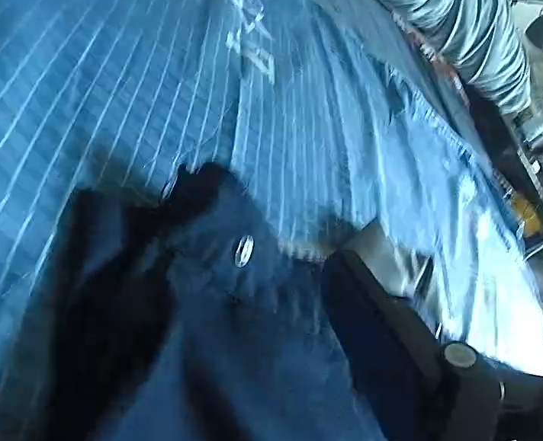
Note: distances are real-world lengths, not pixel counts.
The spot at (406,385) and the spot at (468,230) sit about 61 cm from each other.
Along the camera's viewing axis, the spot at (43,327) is 13 cm out.
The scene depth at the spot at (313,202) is 31 cm.
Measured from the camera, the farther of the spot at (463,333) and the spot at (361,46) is the spot at (361,46).
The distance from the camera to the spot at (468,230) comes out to 63 cm.
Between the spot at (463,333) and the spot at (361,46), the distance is 42 cm.
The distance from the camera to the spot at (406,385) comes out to 8 cm.
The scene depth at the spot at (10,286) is 13 cm.
